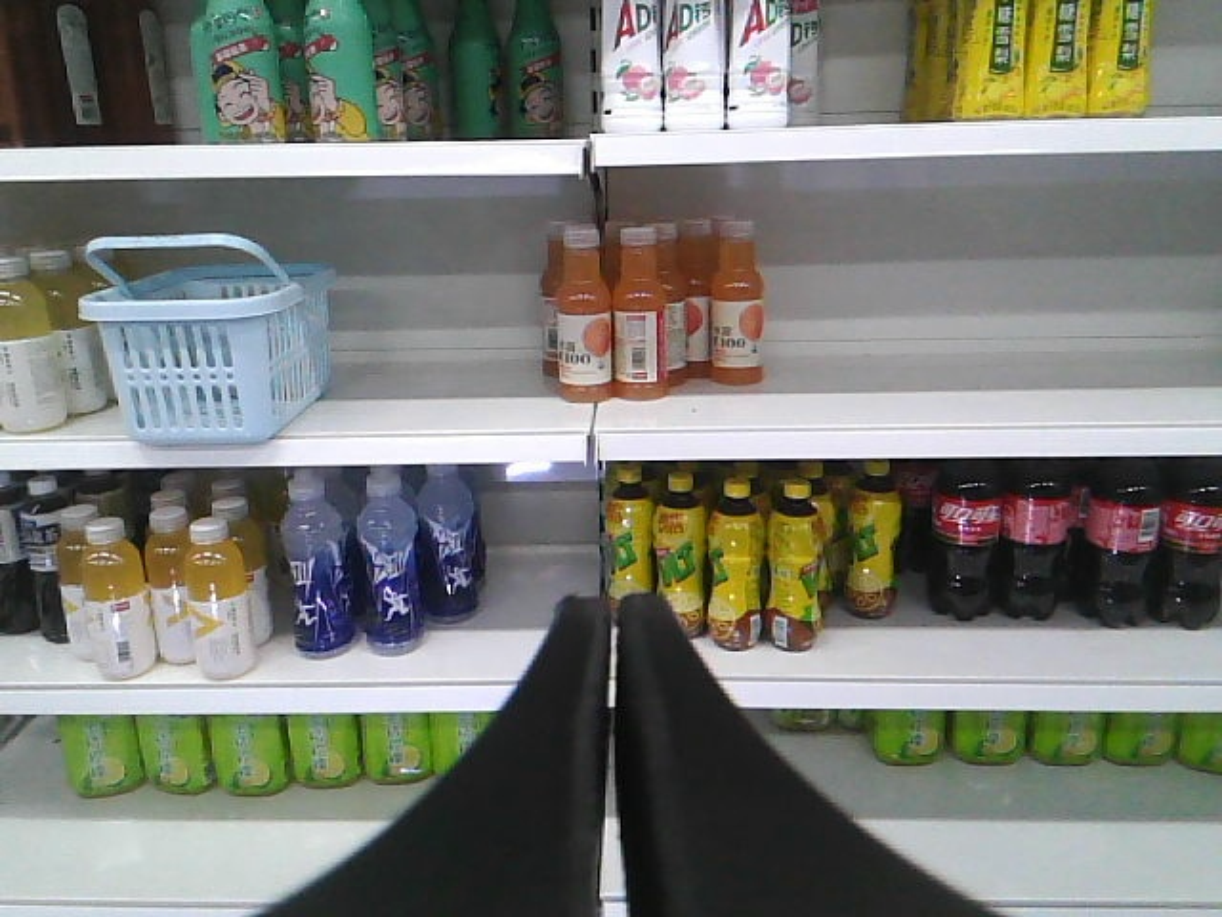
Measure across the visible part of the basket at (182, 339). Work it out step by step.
Physical span: about 24.6 cm
Endpoints: (104, 339), (327, 339)
Span in pixels = 327 - 104 = 223 px
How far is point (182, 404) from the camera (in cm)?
95.2
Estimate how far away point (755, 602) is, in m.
1.110
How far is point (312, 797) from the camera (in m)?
1.264
